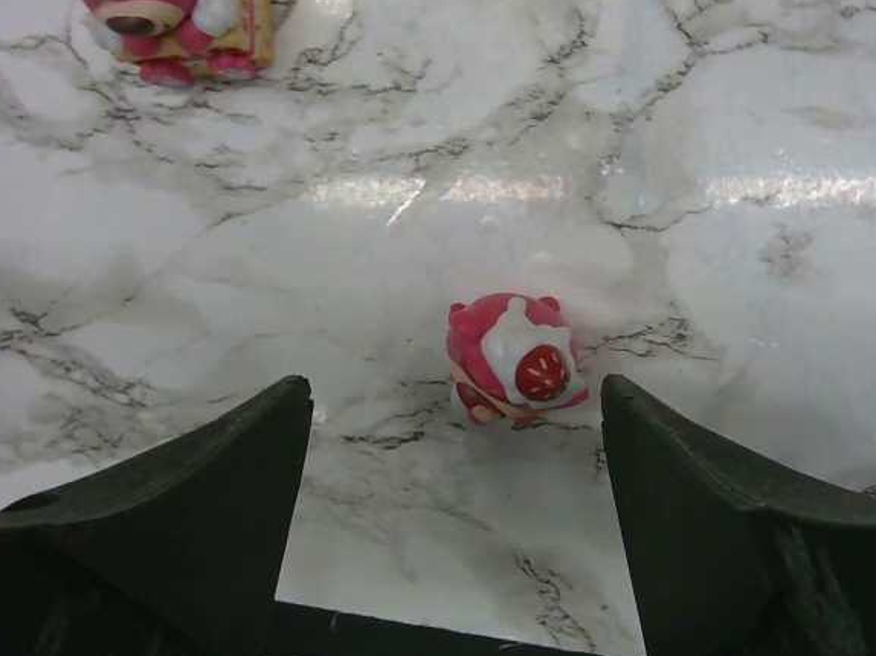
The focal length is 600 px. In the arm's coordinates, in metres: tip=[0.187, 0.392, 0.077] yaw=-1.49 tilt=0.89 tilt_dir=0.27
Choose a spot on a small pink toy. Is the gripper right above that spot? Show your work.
Small pink toy: at (513, 353)
Where the gripper would land: (467, 387)
Error right in the image ≈ 0.016 m
Error up in the image ≈ 0.010 m
Image right, in the arm's axes = (cos(yaw), sin(yaw)) = (cos(-1.49), sin(-1.49)) = (0.081, -0.997)
Image up, in the arm's axes = (-sin(yaw), cos(yaw)) = (0.997, 0.081)
Move = error right × image right + error up × image up = 0.016 × (0.081, -0.997) + 0.010 × (0.997, 0.081) = (0.011, -0.015) m
Goal = tip + move = (0.187, 0.392) + (0.011, -0.015) = (0.198, 0.377) m
Length of the move = √(0.011² + (-0.015)²) = 0.019 m
Lined up (within 0.02 m)? 0.019 < 0.02, so yes
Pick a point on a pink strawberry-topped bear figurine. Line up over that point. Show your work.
Pink strawberry-topped bear figurine: at (177, 9)
Where the gripper would land: (467, 387)
Error right in the image ≈ -0.088 m
Error up in the image ≈ 0.112 m
Image right, in the arm's axes = (cos(yaw), sin(yaw)) = (cos(-1.49), sin(-1.49)) = (0.081, -0.997)
Image up, in the arm's axes = (-sin(yaw), cos(yaw)) = (0.997, 0.081)
Move = error right × image right + error up × image up = -0.088 × (0.081, -0.997) + 0.112 × (0.997, 0.081) = (0.105, 0.097) m
Goal = tip + move = (0.187, 0.392) + (0.105, 0.097) = (0.292, 0.489) m
Length of the move = √(0.105² + 0.097²) = 0.143 m
Lined up before the move (within 0.02 m)? 0.143 ≥ 0.02, so no
